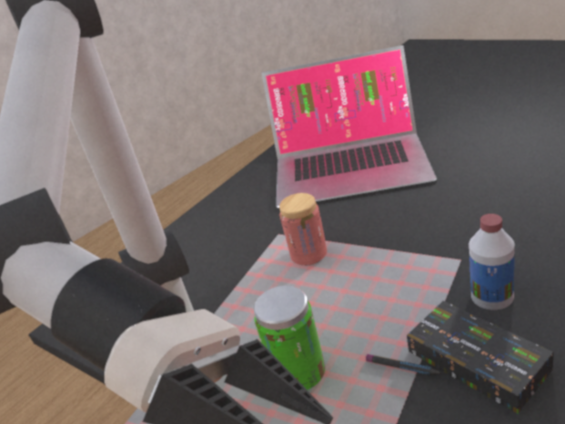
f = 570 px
### does the bottle at pixel <491, 265> sit further than 560 millimeters away from the lens
yes

### how far is it the spot at <479, 100> to the jar at pixel <303, 228>
Answer in mm.
roughly 766 millimeters

### Estimate the camera's range to the jar at pixel <303, 228>. Answer in mm.
roughly 1002 millimeters

### Can you tell how far the box at pixel <481, 355> is from the camera? Answer in mm.
roughly 754 millimeters

### depth of the spot at <517, 237>
Answer in mm.
roughly 996 millimeters

### The box at pixel <481, 355> is how far from the spot at <377, 362>? Answer in mm.
roughly 148 millimeters

